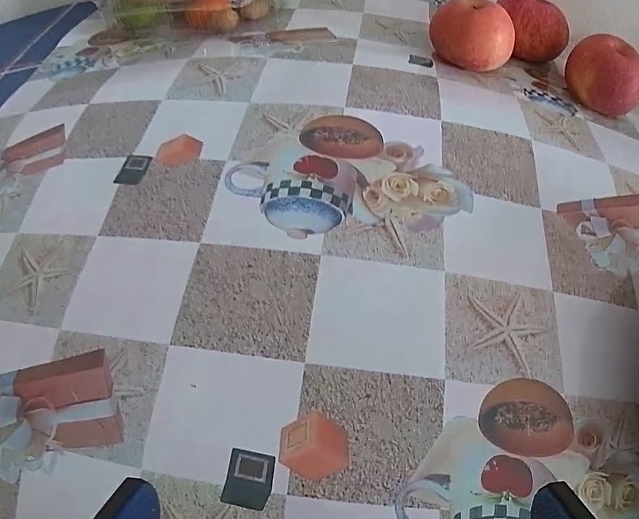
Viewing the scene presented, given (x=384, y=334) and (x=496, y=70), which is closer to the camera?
(x=384, y=334)

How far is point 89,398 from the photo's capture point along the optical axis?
0.617 feet

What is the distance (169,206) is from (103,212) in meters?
0.04

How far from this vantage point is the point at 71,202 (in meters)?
0.26

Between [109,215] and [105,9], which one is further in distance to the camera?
[105,9]

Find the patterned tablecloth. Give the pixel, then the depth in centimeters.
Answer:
(369, 289), 22.6 centimeters

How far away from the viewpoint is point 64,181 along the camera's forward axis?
266 mm

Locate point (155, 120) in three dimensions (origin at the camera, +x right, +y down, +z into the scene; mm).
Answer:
(-115, -102, 295)

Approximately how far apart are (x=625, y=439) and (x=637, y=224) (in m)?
0.16

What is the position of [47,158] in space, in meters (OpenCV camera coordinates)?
(-0.196, -0.083, 0.280)

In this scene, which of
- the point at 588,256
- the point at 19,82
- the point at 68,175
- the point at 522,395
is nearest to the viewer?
the point at 522,395

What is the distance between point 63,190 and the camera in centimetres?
26.2

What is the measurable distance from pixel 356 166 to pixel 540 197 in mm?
121

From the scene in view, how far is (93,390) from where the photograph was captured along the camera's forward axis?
19.1 centimetres

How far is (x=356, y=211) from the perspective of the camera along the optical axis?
9.98 inches

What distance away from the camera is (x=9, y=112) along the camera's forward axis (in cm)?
32.0

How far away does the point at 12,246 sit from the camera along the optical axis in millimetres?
239

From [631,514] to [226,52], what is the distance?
1.388ft
